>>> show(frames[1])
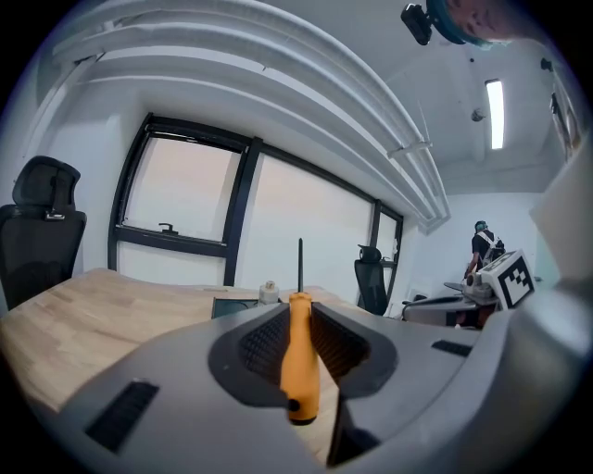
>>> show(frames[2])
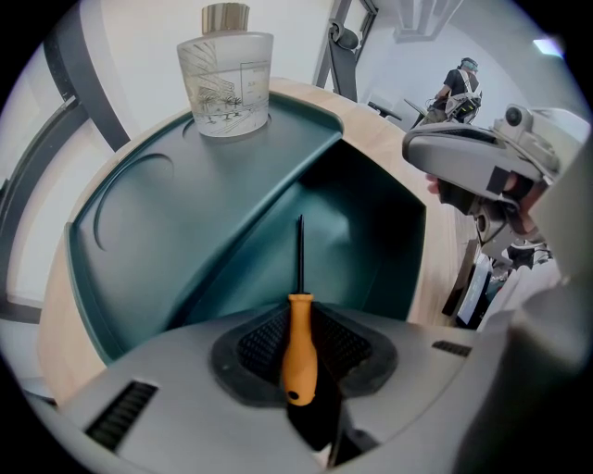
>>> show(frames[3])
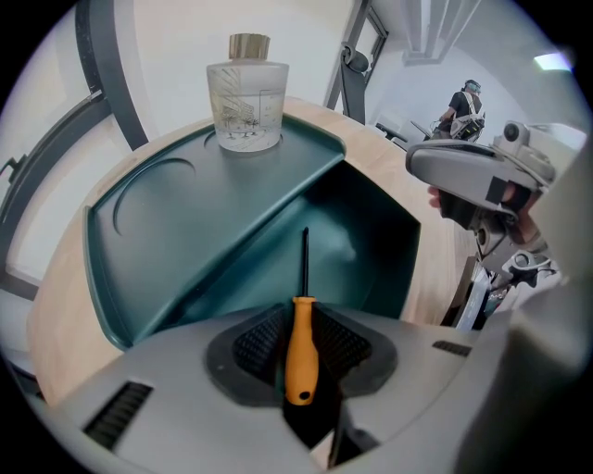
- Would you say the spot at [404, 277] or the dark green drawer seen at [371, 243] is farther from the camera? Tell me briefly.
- The dark green drawer seen at [371, 243].
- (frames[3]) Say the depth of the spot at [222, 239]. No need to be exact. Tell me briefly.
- Its depth is about 3 in.
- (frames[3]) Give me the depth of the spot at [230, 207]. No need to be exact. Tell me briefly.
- Its depth is about 3 in.
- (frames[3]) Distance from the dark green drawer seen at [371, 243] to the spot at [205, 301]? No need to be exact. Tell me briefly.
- Best guess: 8 in.
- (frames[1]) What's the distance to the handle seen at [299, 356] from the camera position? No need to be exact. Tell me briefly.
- The camera is 4 in from the handle seen at [299, 356].
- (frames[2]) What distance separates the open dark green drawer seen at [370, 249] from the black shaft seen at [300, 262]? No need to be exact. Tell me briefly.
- Estimated: 3 in.
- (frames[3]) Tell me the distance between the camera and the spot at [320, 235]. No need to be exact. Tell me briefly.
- Estimated at 6 in.
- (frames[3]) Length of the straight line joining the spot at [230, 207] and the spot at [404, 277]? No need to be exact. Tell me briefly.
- Somewhere around 6 in.
